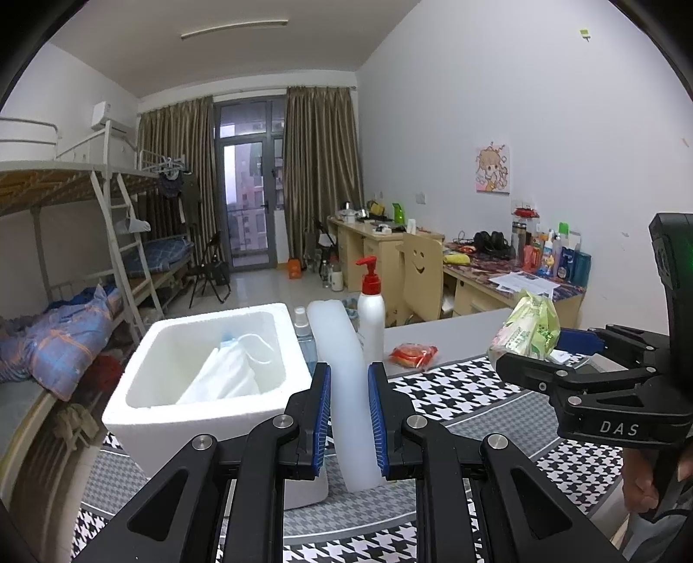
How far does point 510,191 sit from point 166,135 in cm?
416.0

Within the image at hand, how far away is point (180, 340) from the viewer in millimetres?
268

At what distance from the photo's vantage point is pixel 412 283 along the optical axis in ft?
4.517

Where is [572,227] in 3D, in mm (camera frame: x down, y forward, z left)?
(-346, 885, -1049)

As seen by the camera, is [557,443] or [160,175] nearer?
[557,443]

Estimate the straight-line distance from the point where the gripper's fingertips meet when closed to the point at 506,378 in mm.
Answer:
99

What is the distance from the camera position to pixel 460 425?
12.54 inches

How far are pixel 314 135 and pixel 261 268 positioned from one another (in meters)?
2.121

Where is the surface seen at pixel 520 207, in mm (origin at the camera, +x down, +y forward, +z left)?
(-518, 1185, -949)

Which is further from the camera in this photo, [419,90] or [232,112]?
[232,112]

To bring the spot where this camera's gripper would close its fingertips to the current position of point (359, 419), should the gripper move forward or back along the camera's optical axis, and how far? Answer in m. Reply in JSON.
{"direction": "back", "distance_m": 0.024}

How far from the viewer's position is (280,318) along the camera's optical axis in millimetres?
279

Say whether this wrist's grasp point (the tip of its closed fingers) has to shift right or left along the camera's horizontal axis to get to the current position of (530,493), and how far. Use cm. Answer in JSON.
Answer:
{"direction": "right", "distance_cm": 4.6}

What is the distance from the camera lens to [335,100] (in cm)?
308.2

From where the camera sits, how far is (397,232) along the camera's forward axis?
207.0 cm

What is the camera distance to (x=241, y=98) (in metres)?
2.776

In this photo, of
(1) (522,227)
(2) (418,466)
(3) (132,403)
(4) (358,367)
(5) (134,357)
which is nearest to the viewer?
(2) (418,466)

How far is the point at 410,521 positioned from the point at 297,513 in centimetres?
11.7

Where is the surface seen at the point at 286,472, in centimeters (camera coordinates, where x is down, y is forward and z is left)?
(4.8, 6.2, 1.7)

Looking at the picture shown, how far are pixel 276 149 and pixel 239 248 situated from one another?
61.98 inches

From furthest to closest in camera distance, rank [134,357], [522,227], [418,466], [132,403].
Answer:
[522,227] → [134,357] → [132,403] → [418,466]

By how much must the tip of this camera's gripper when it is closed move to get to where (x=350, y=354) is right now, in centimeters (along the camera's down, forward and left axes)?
(-0.8, 0.0, -0.1)

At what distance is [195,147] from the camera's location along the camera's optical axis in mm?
2785

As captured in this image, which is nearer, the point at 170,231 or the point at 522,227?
the point at 522,227

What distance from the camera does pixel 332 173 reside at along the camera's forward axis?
3.481m

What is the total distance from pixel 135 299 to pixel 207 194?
2158 millimetres

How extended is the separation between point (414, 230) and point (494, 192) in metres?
0.710
